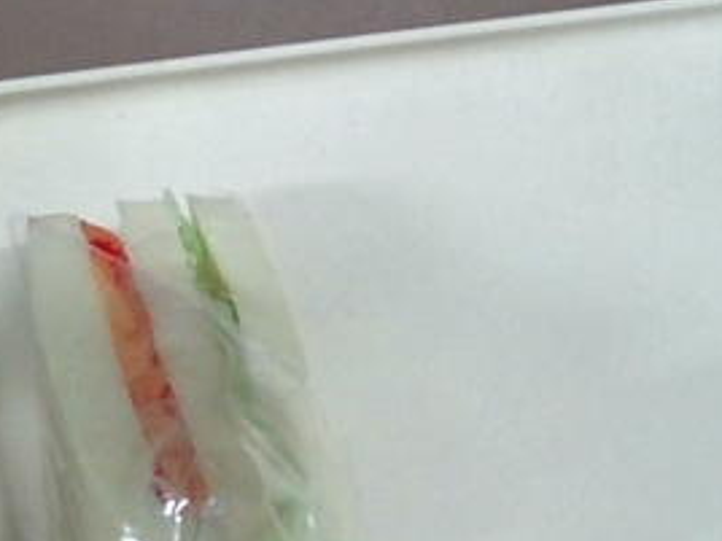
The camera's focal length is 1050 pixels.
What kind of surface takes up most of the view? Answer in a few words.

A plain white, tray-like surface

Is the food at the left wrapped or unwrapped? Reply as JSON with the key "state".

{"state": "wrapped"}

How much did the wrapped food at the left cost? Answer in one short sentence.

I can't tell its price from the photo.

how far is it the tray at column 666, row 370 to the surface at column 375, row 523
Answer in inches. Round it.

Estimated: 4 inches.

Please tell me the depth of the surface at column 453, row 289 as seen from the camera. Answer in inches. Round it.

12 inches from the camera.

